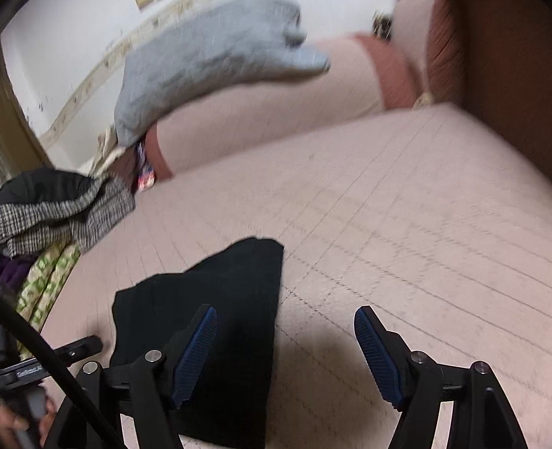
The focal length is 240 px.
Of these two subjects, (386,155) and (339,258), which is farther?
(386,155)

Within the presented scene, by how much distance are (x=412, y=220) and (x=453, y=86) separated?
513 millimetres

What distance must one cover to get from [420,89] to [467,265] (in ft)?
1.733

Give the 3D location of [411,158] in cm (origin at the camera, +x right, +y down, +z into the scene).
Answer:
(20.8, -10.6, 31.1)

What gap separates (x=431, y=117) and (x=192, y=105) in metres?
0.607

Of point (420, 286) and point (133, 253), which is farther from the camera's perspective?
point (133, 253)

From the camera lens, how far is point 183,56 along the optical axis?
47.9 centimetres

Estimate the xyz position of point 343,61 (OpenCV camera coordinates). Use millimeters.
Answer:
(156, -401, 454)

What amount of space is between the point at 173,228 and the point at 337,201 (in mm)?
298

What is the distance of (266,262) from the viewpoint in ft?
0.819

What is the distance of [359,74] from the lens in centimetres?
45.6

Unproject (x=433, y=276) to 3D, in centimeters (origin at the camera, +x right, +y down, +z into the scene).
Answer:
(14.3, 4.5, 17.4)

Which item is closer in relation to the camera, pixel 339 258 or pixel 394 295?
pixel 394 295

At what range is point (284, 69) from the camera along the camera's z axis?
0.461m

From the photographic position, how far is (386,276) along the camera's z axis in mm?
196

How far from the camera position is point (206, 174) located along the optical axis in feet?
1.792

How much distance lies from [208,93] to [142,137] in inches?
11.65

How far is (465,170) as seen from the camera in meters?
0.251

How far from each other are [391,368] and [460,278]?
160mm

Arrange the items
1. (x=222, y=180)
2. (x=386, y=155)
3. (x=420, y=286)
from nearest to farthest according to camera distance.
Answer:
(x=420, y=286) < (x=386, y=155) < (x=222, y=180)

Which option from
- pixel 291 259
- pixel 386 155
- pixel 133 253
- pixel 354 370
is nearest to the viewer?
pixel 354 370

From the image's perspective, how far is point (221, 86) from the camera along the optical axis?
534 mm

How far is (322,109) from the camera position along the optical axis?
517mm
